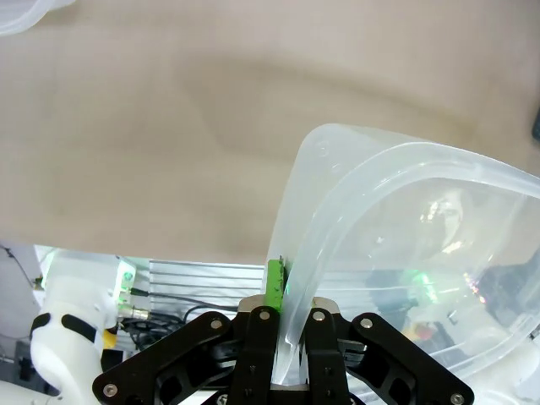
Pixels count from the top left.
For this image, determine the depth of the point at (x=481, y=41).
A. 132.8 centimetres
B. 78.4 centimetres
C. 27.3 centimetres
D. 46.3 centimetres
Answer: C
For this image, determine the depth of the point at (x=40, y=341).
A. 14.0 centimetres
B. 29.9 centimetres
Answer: B
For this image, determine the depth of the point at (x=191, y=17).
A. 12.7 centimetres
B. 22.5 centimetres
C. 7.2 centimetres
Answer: B
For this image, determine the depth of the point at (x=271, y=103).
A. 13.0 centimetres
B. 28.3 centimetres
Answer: B
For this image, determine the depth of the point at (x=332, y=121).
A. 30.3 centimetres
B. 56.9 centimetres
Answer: A
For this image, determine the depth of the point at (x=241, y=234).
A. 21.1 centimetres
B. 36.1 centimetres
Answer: B
